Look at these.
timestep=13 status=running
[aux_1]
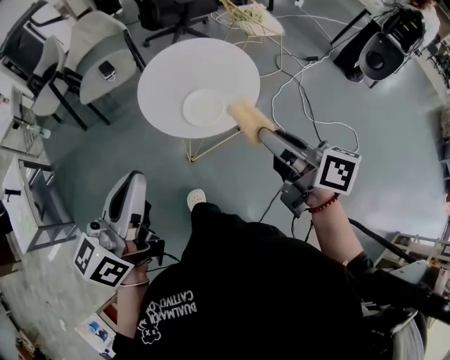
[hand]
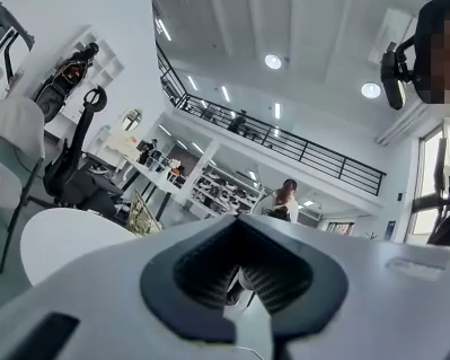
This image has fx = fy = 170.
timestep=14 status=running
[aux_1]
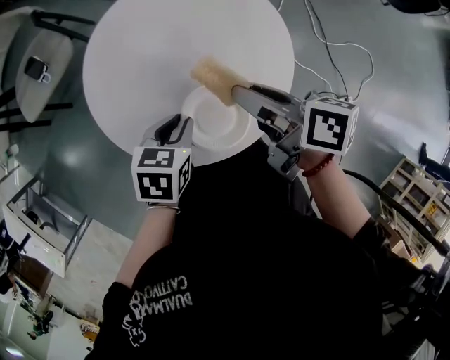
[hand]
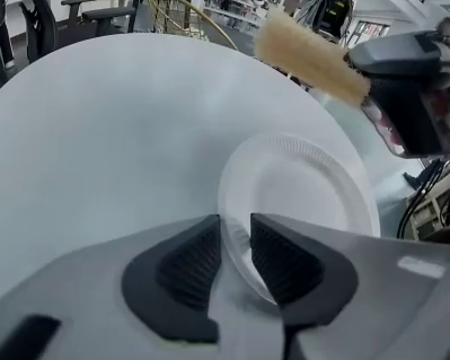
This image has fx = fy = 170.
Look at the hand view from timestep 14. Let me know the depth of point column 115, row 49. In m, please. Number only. 0.19
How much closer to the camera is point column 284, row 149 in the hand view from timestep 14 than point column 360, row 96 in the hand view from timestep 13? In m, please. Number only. 3.62
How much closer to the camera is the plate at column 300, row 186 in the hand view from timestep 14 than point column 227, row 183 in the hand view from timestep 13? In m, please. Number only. 4.60
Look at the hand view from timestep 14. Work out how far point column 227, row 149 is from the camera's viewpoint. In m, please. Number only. 0.17
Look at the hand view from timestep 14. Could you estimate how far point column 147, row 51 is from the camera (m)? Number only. 0.21
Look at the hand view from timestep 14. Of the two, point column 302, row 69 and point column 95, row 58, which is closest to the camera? point column 302, row 69
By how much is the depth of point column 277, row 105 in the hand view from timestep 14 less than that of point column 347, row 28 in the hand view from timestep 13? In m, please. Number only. 2.11
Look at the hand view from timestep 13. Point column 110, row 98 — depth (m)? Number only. 2.42
